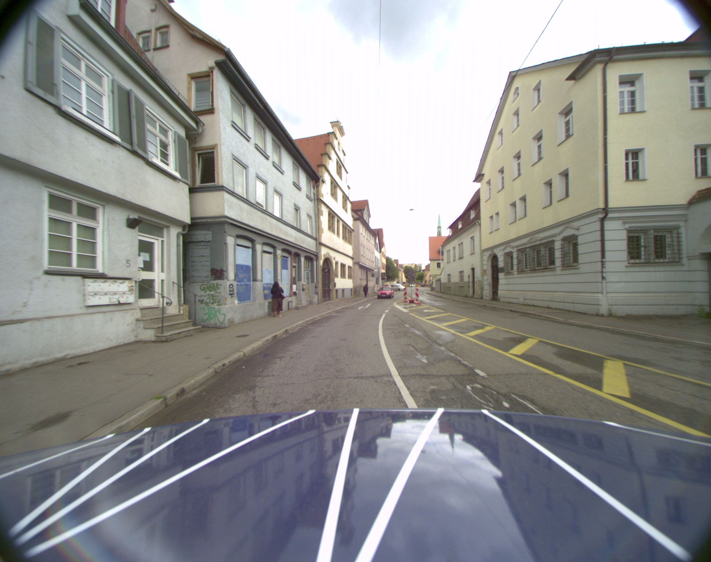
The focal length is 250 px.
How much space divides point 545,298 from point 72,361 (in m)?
18.7

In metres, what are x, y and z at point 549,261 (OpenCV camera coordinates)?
(10.90, -1.28, 14.12)

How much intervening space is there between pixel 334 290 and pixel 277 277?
994 centimetres

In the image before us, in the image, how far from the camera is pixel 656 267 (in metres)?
10.3

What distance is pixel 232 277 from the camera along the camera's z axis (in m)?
9.19

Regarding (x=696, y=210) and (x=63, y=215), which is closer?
(x=63, y=215)

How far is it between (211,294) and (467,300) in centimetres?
1964

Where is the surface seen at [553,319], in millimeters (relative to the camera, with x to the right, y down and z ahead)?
(8771, 1573, 11139)

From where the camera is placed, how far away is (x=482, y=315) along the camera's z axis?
13.1 metres

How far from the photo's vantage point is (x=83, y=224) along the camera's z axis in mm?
5495

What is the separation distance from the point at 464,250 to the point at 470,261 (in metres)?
2.94

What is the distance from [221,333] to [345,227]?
19.4m

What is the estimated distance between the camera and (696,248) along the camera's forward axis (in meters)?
10.00

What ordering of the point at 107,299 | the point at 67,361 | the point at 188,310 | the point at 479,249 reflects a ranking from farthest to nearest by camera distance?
the point at 479,249 → the point at 188,310 → the point at 107,299 → the point at 67,361

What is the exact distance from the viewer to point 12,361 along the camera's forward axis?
419 cm

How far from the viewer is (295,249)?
14.7m

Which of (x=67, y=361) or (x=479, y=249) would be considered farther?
(x=479, y=249)

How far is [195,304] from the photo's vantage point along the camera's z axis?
844cm

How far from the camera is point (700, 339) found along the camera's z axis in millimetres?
7187

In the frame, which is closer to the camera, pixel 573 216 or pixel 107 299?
pixel 107 299

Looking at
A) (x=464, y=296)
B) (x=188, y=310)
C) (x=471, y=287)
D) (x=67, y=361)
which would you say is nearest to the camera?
(x=67, y=361)

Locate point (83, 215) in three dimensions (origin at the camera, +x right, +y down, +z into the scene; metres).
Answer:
(-6.04, -1.50, 5.52)

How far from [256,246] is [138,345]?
18.2ft
